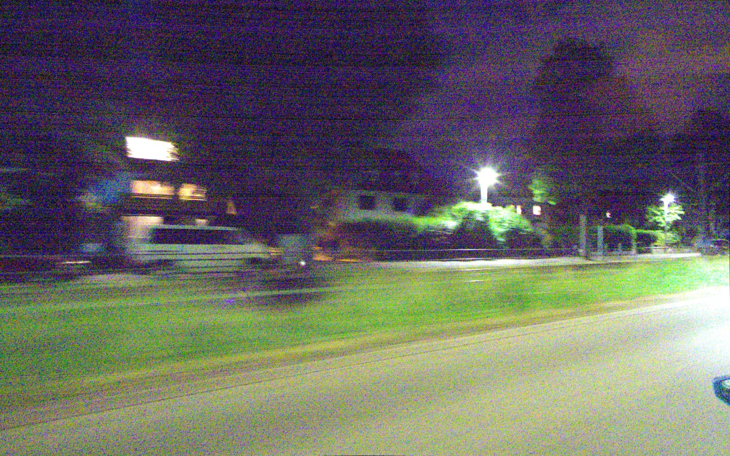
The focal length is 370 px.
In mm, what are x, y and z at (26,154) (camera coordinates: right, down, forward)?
(-14192, -3053, 15563)

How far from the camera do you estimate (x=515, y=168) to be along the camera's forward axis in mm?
63995

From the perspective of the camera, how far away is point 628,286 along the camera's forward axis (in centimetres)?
889

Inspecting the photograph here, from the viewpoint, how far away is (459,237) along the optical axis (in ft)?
90.0

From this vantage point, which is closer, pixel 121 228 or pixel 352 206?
pixel 121 228

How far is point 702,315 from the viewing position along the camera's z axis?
710 centimetres

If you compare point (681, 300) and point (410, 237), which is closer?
point (681, 300)

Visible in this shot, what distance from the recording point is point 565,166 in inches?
875

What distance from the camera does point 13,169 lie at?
15081 mm

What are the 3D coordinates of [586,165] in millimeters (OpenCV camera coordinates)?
(14264, -4124, 24401)

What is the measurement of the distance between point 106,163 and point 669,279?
31773 mm

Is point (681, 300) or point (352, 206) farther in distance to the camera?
point (352, 206)

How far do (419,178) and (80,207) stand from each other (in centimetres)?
2971

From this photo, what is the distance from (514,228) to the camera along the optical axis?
30034mm

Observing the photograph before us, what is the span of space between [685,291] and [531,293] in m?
5.22

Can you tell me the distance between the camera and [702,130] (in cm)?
3413

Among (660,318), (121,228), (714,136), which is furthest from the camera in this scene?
(714,136)

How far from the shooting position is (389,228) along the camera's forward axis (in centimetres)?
2444

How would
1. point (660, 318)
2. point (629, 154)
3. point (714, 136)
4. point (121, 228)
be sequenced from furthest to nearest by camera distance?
point (714, 136) > point (121, 228) > point (629, 154) > point (660, 318)

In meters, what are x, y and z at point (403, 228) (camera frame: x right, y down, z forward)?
(2.42, -0.12, 25.10)

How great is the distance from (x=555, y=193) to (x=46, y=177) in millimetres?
26219

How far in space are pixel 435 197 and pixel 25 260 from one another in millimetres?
30329

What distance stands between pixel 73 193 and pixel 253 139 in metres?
9.53
